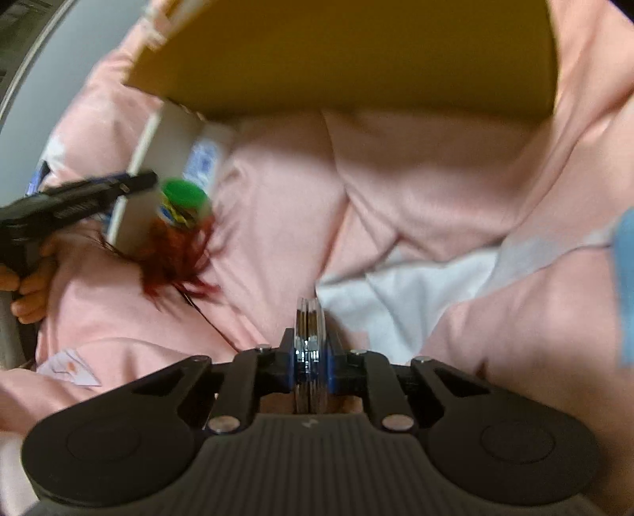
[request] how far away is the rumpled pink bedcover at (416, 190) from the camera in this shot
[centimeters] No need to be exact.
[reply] 15
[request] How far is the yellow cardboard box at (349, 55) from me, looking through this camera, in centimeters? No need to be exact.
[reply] 11
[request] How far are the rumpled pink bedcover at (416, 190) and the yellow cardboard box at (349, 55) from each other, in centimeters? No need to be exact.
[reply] 8
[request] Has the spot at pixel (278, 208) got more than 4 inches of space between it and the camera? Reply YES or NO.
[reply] YES.
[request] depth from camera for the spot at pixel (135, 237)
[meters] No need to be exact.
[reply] 0.23
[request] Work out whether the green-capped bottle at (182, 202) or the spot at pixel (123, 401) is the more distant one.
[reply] green-capped bottle at (182, 202)
